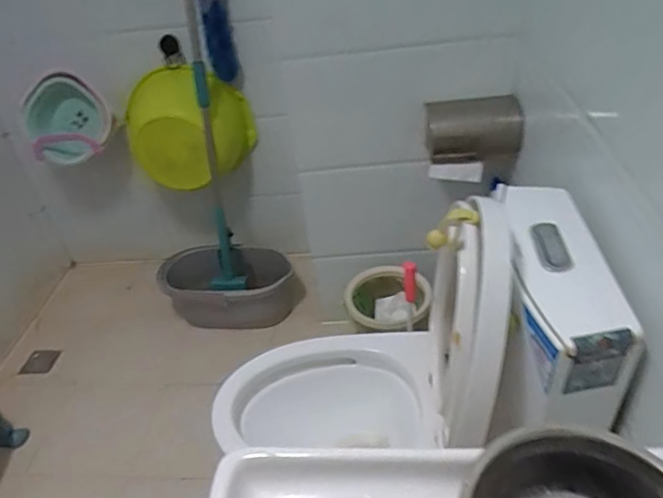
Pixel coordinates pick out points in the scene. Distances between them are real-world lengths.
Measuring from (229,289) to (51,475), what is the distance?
0.666 m

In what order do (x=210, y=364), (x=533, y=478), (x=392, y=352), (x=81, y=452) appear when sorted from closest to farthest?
(x=533, y=478), (x=392, y=352), (x=81, y=452), (x=210, y=364)

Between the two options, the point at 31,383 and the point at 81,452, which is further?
the point at 31,383

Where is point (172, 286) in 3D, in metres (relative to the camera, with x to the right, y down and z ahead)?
(-0.492, 0.117, 1.620)

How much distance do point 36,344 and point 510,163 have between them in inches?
61.29

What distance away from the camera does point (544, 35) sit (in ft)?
4.212

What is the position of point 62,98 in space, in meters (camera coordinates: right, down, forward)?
(-0.814, -0.456, 1.587)

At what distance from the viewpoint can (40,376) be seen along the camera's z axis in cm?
166.0

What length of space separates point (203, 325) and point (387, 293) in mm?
626

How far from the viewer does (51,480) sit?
1.344m

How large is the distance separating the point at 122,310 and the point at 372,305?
89.0 cm

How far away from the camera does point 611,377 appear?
656 mm

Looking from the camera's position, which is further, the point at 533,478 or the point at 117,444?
the point at 117,444

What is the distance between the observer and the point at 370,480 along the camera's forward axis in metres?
0.495

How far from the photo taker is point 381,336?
1151 mm

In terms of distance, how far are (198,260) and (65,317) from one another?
20.03 inches

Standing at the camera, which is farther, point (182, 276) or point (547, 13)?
point (182, 276)

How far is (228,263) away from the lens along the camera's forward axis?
168.2 centimetres

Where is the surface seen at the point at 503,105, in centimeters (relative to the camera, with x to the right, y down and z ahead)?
(39.6, -33.0, 120.6)

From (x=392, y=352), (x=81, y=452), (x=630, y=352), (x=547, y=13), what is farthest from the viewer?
(x=81, y=452)

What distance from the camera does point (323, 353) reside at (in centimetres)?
113.5

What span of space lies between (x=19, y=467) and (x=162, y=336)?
0.523 meters

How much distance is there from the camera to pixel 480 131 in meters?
1.222
